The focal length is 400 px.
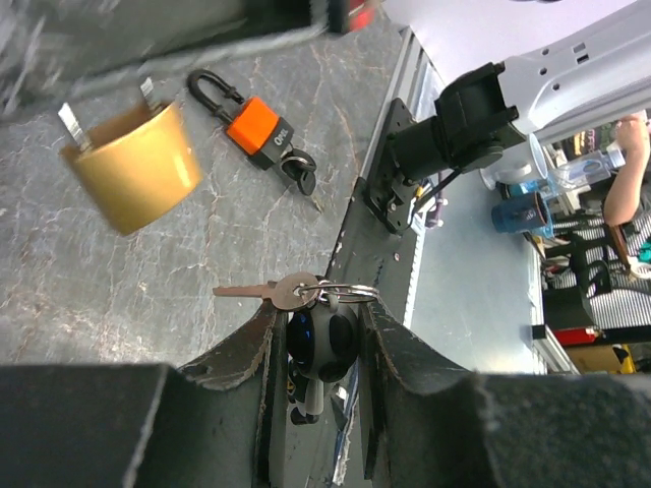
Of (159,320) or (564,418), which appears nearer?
(564,418)

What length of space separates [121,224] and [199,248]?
15.5 centimetres

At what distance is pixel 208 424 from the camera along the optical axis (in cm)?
5.0

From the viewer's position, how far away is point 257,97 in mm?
336

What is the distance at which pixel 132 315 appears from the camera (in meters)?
0.22

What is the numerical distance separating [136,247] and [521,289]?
0.71 meters

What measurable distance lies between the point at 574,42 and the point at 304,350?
367mm

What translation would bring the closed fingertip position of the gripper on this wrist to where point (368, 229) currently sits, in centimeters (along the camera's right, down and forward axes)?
(4.0, -3.5, 26.2)

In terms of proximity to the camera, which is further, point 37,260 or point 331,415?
point 331,415

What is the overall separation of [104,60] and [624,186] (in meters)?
1.63

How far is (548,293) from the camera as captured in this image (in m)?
3.45

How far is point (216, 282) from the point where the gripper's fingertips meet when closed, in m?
0.14

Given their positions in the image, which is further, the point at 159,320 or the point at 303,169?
the point at 303,169

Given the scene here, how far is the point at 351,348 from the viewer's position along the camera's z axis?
0.393ft

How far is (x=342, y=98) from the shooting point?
1.445ft

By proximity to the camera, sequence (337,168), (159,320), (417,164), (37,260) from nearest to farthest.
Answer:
(37,260)
(159,320)
(337,168)
(417,164)

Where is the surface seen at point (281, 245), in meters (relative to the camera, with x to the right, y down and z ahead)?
(-0.040, 0.000, 0.314)

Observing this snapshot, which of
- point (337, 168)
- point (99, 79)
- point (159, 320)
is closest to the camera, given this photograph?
point (99, 79)

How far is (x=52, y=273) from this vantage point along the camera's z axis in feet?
0.63

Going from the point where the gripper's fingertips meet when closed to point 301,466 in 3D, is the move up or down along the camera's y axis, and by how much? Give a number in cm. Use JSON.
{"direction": "down", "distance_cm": 13.4}

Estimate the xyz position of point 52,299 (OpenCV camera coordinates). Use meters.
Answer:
(-0.135, 0.026, 0.190)

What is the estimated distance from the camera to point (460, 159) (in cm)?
41.4

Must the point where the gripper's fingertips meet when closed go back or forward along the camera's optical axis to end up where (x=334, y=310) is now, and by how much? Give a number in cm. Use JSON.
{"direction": "back", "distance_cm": 2.9}

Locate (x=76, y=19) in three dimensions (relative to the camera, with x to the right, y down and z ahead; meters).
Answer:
(-0.048, -0.043, 0.074)

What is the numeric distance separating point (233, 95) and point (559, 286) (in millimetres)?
4287

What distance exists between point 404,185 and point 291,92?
0.17 meters

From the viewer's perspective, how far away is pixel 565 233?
402.5cm
